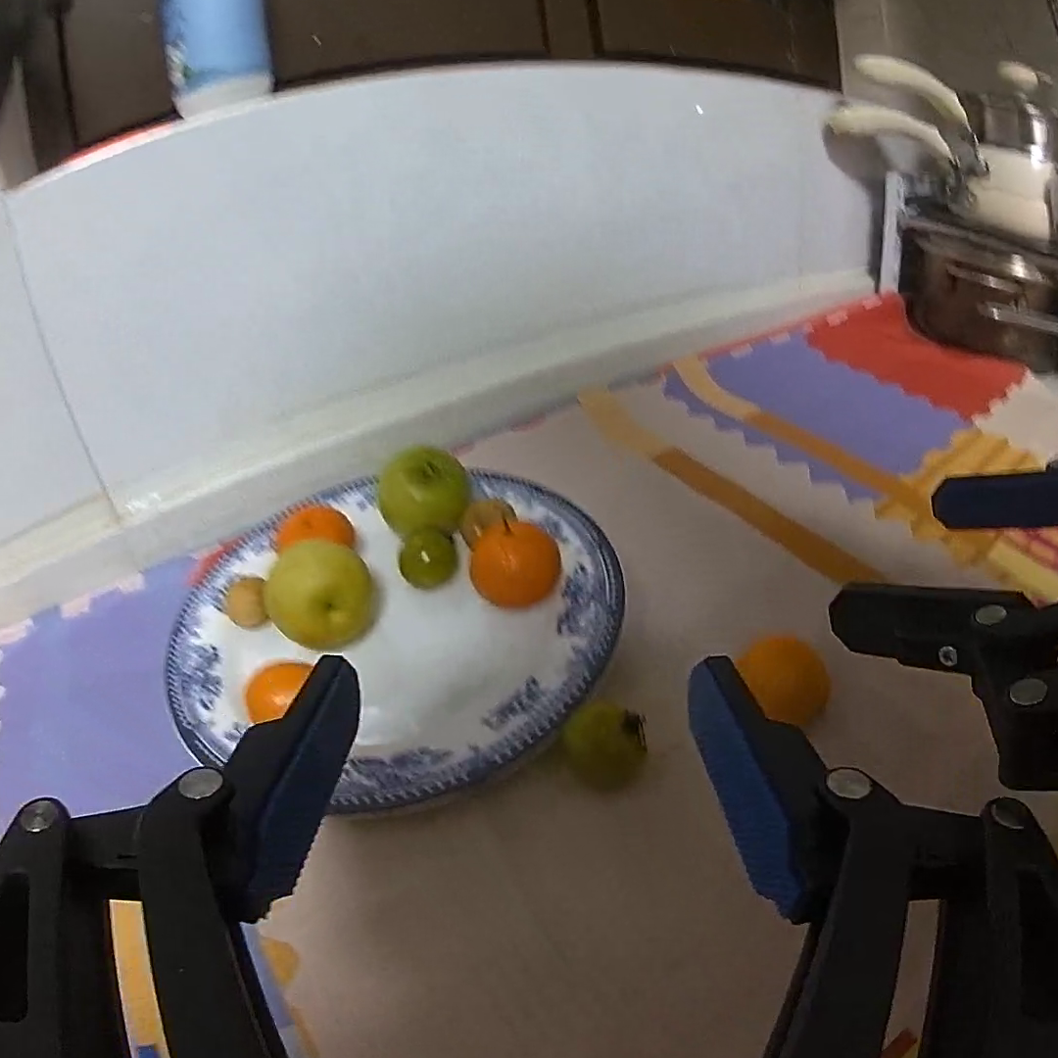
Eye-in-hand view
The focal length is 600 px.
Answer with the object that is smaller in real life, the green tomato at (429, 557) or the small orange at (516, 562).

the green tomato

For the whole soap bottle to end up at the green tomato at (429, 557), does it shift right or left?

right

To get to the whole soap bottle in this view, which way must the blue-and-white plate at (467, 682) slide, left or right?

left

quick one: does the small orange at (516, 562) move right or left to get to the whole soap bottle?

left

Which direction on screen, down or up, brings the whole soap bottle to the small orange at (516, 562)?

down

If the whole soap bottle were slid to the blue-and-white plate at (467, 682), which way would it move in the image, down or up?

down

